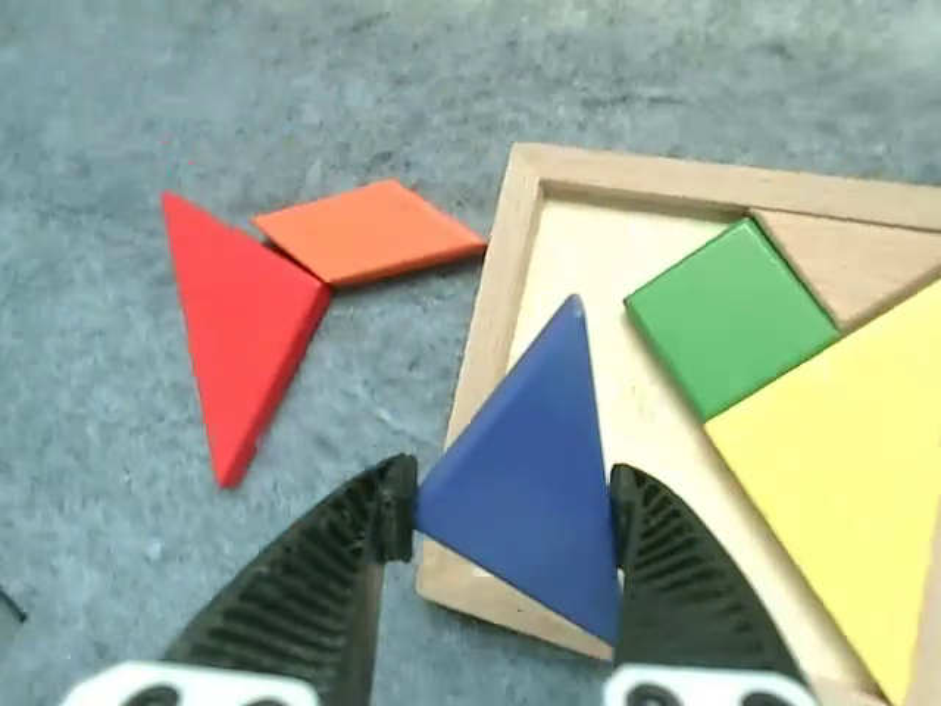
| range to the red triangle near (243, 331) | 19.9 centimeters |
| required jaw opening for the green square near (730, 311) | 3.6 centimeters |
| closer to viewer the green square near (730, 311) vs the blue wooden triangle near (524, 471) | the blue wooden triangle |
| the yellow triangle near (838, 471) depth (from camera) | 14.5 centimeters |
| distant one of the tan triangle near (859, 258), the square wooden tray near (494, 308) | the square wooden tray |
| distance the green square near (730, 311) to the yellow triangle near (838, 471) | 4.2 centimeters |
